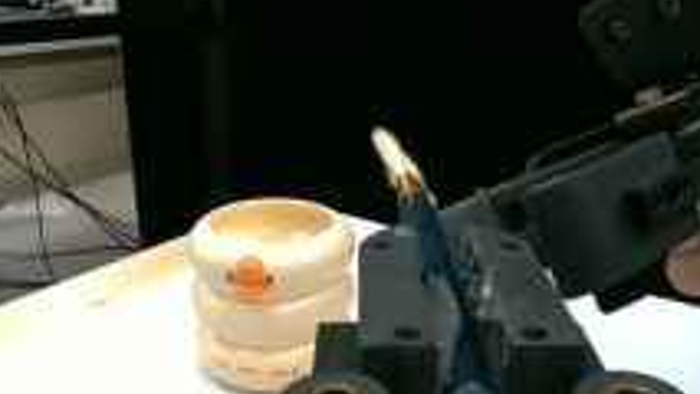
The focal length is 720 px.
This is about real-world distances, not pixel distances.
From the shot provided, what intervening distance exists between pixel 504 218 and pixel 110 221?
6.019ft

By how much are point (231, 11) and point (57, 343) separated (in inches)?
42.79

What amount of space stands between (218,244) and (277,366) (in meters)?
0.081

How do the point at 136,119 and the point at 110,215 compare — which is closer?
the point at 136,119

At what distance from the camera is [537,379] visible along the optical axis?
7.9 centimetres

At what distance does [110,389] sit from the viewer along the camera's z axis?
447 mm

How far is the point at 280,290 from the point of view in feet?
1.350

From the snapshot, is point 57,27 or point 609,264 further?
point 57,27

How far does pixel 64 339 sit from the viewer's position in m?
0.505

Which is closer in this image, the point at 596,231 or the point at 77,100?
the point at 596,231

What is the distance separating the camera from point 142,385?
0.452 m

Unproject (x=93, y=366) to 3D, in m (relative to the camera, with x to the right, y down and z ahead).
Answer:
(-0.169, 0.113, 0.474)

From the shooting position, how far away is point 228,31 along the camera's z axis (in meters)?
1.478

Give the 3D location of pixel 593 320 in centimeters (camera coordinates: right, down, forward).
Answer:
(18.3, 9.3, 52.4)

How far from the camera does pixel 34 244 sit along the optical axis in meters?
2.274

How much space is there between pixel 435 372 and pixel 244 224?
398mm

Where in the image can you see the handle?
[432, 251]

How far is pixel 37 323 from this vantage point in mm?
564
